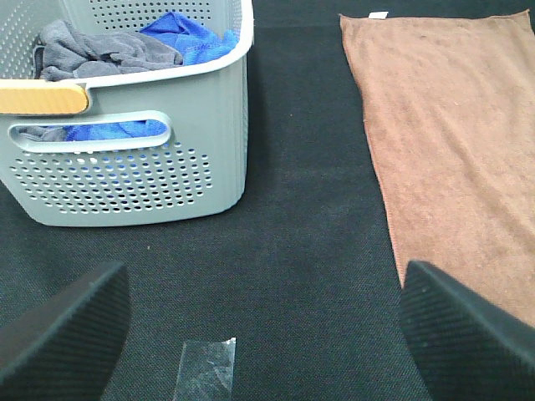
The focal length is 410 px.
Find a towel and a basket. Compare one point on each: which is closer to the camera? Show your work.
Towel: at (73, 53), depth: about 50.3 cm
Basket: at (182, 173), depth: about 37.2 cm
Compare the depths: 37.2 < 50.3
Closer: basket
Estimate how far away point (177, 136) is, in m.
0.336
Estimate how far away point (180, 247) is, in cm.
41.6
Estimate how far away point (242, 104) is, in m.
0.362
